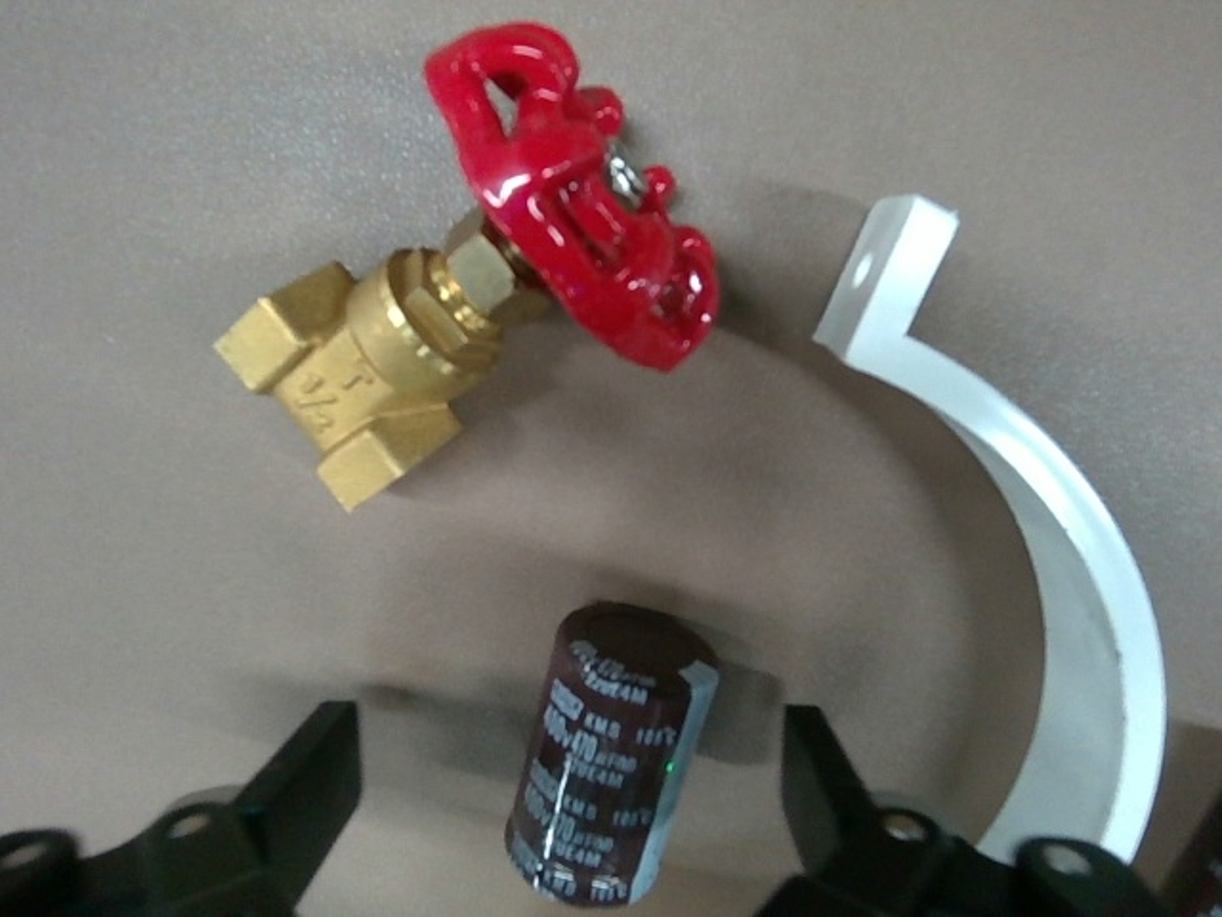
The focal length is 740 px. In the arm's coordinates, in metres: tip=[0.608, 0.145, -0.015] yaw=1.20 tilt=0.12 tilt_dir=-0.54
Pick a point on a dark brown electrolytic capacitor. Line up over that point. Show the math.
Dark brown electrolytic capacitor: at (611, 772)
Spot straight below the gripper: (570, 746)
Offset right in the picture ~ 0.011 m
Offset up in the picture ~ 0.019 m, ignoring height (the point only appears below the landing spot because of the viewpoint)
Picture right, in the arm's axes = (cos(yaw), sin(yaw)) = (cos(1.20), sin(1.20)) = (0.362, 0.932)
Picture up, in the arm's axes = (-sin(yaw), cos(yaw)) = (-0.932, 0.362)
Move = offset right * picture right + offset up * picture up = 0.011 * (0.362, 0.932) + 0.019 * (-0.932, 0.362) = (-0.014, 0.017) m
Target = tip + move = (0.608, 0.145) + (-0.014, 0.017) = (0.594, 0.162) m
Length of the move = sqrt((-0.014)**2 + 0.017**2) = 0.022 m
Already lined up (within 0.02 m)? 0.022 >= 0.02, so no
